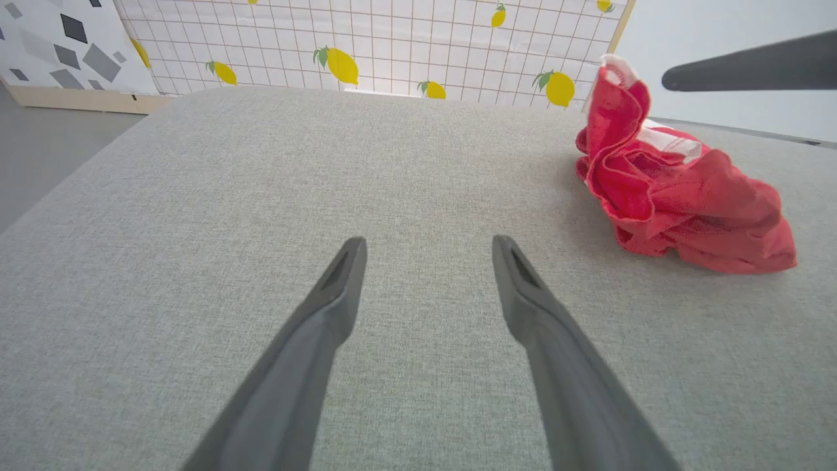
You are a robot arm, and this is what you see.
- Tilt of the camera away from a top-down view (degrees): 39
